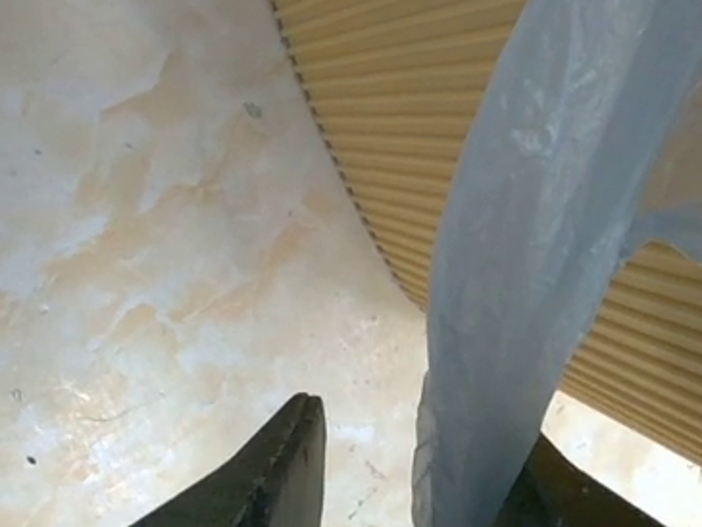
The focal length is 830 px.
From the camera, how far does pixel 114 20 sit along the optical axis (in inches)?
8.91

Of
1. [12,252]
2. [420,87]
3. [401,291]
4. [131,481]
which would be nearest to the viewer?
[420,87]

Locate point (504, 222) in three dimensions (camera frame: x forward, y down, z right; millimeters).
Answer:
(106, -5, 20)

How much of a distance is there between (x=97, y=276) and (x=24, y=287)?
19 millimetres

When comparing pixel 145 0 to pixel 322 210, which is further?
pixel 322 210

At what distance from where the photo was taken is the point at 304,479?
0.124 metres

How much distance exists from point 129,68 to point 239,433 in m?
0.111

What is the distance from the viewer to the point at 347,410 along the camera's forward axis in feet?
0.885

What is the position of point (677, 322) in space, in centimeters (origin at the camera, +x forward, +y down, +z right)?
(13.6, 1.0, 5.5)

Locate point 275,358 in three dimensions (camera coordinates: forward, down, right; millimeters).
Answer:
(257, 30, -23)

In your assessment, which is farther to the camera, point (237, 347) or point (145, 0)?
point (237, 347)

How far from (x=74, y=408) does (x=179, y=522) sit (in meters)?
0.156

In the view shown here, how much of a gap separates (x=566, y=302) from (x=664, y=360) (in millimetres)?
52

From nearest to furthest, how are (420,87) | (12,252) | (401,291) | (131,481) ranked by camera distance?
(420,87) → (12,252) → (131,481) → (401,291)

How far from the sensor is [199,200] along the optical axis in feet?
0.792

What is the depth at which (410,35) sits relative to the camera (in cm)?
17.3

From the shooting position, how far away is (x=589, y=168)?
10.2 cm

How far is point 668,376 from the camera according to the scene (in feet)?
0.484

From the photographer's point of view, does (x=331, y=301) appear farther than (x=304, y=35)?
Yes

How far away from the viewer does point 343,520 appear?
0.274m

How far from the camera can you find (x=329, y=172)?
0.257 meters

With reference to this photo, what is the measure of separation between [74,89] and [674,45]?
0.168m
